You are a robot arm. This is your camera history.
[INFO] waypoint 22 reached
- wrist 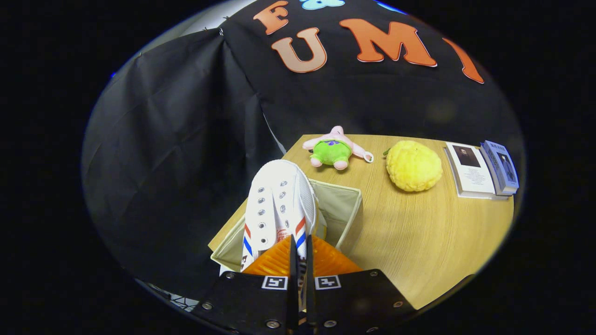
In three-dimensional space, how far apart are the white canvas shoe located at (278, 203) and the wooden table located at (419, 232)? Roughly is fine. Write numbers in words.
thirty-five centimetres
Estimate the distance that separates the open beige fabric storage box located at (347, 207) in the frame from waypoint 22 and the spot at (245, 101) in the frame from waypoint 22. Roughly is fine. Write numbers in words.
ninety-eight centimetres
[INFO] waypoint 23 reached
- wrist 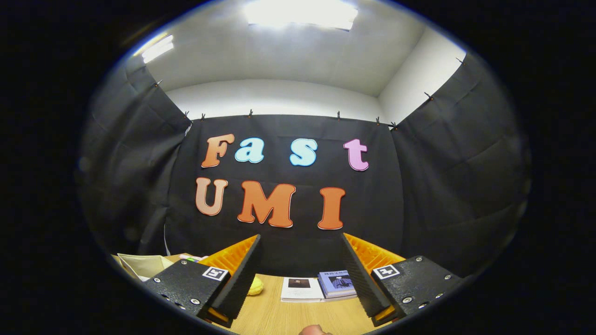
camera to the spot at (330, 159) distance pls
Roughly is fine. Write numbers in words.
one hundred nine centimetres
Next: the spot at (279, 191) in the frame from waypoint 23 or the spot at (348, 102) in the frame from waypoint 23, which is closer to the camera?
the spot at (279, 191) in the frame from waypoint 23
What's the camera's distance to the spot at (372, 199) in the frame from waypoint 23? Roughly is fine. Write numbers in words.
ninety-seven centimetres
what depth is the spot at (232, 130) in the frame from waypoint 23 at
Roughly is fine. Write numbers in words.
one hundred twenty-six centimetres
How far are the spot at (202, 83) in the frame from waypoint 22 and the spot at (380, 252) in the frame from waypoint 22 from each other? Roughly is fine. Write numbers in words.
one hundred eighteen centimetres
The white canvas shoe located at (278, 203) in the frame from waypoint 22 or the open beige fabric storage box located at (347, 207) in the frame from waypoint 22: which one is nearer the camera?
the white canvas shoe
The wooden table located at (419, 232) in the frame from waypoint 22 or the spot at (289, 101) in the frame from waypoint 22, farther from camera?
the spot at (289, 101) in the frame from waypoint 22
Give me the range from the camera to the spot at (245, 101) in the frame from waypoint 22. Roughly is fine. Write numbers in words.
eighty-six centimetres
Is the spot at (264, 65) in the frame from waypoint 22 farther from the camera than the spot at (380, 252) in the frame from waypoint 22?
yes
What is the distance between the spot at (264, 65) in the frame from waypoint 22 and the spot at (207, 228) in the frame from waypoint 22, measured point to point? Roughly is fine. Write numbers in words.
one hundred twenty-three centimetres
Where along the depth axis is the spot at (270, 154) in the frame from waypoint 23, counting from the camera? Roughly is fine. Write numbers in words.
one hundred eleven centimetres
